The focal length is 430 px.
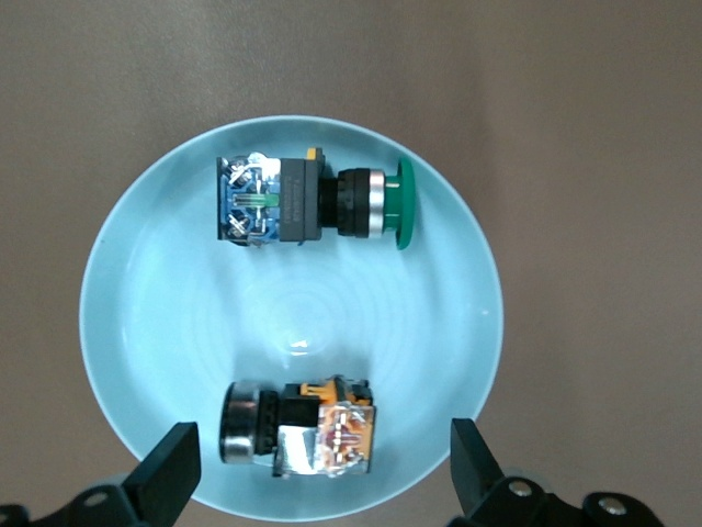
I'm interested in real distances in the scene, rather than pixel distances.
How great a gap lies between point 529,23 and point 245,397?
8.30 inches

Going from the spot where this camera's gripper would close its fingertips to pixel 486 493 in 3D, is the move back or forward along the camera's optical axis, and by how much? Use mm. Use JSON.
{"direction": "back", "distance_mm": 53}

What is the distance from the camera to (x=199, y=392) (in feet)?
0.68

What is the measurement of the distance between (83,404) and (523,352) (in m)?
0.22

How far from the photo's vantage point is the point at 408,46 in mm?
191

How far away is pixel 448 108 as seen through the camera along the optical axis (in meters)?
0.20

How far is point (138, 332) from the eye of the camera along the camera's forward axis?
199 millimetres

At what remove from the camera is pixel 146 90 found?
187mm

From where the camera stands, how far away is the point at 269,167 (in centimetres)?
16.6

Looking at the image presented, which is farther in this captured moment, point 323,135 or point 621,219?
point 621,219

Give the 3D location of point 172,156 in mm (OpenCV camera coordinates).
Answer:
(-74, -45, 172)

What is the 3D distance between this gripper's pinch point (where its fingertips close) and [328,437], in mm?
22

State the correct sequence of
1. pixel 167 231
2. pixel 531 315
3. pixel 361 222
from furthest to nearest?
pixel 531 315 → pixel 167 231 → pixel 361 222

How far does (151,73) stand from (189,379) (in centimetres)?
14.2

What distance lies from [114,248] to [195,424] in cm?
8.6

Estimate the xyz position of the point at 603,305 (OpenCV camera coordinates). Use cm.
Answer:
(12.7, 1.9, 21.5)

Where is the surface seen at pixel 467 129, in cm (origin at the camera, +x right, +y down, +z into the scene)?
(5.3, -6.5, 19.8)

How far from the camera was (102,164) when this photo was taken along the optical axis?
19.1 centimetres

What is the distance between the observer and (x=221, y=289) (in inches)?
7.88

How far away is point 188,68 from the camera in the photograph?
18.7 centimetres

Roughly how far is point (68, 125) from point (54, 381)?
0.12m

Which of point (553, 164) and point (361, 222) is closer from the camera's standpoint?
point (361, 222)

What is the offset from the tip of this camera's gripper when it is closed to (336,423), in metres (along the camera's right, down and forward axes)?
(0.002, 0.005, 0.020)

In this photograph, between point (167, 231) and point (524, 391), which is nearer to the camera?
point (167, 231)

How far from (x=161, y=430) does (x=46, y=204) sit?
0.12 metres

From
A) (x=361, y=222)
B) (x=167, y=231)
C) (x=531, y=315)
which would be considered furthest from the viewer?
(x=531, y=315)

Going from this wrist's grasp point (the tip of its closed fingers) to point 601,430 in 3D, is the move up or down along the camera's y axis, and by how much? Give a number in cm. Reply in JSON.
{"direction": "down", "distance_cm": 2.5}
